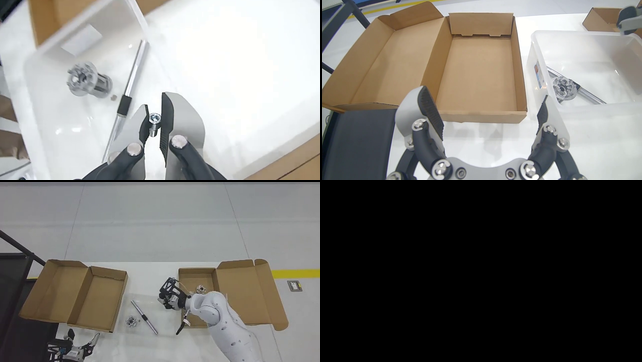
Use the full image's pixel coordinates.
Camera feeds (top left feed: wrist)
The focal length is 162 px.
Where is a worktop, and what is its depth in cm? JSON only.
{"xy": [253, 38], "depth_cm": 24.4}
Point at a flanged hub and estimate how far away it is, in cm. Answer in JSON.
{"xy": [85, 82], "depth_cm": 26.1}
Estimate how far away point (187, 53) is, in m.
0.273
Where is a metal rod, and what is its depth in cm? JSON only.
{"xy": [133, 79], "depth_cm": 28.0}
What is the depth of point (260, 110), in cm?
22.5
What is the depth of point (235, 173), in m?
0.220
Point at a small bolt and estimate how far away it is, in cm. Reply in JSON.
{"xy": [154, 121], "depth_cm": 12.2}
